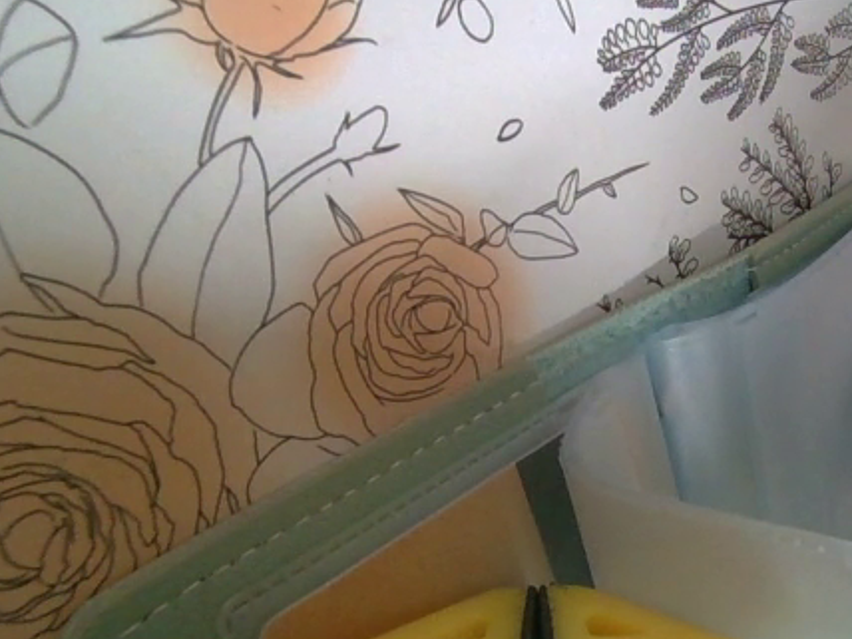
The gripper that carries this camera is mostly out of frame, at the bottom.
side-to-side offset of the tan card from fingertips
left 1.6 centimetres
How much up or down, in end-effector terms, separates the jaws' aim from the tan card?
up 0.8 centimetres
